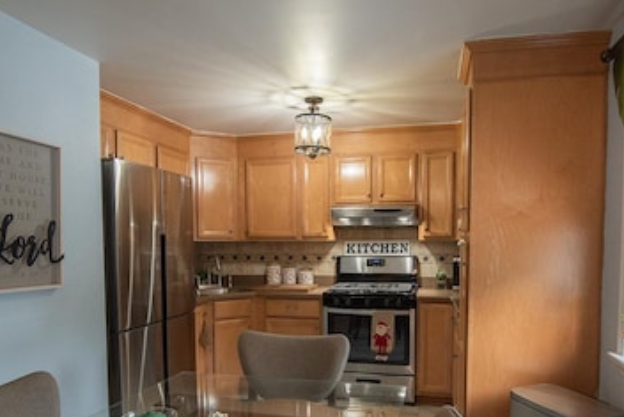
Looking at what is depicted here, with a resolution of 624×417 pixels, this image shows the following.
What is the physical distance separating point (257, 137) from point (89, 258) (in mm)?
2007

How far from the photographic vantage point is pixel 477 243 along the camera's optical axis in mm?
2028

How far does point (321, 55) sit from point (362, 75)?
35 cm

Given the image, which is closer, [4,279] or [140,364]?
[4,279]

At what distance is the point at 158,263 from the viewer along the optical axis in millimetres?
2913

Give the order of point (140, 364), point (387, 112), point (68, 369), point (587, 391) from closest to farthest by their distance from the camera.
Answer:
point (587, 391) < point (68, 369) < point (140, 364) < point (387, 112)

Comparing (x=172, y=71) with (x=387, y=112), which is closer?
(x=172, y=71)

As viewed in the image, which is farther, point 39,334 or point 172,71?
point 172,71

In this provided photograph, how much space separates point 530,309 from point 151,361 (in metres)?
2.30

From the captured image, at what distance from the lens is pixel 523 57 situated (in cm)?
204

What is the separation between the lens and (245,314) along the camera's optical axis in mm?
3742

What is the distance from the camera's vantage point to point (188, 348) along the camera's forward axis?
316cm

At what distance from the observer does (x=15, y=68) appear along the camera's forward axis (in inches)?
82.4

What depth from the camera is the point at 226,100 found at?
10.1ft

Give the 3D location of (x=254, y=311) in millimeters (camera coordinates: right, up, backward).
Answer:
(-489, -933, -3748)

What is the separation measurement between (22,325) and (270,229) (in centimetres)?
225

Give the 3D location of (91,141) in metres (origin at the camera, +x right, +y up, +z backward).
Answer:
(-1.19, 0.35, -2.51)

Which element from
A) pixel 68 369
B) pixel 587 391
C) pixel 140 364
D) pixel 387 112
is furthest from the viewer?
pixel 387 112

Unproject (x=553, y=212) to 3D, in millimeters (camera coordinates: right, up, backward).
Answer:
(1162, -26, -1946)

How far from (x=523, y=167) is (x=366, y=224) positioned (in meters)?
1.82

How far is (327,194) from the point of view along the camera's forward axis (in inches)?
153

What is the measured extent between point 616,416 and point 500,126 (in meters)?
1.35

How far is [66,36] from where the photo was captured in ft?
7.35
